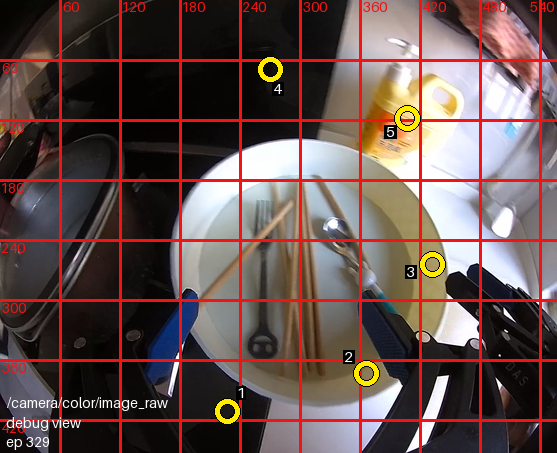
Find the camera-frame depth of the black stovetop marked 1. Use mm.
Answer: Close to 161 millimeters.
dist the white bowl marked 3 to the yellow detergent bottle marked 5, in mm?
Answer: Close to 194 millimeters.
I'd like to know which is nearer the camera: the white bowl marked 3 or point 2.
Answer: The closer one is point 2.
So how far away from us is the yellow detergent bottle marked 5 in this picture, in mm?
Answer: Close to 220 millimeters.
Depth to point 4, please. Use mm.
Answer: It's 215 millimeters away.
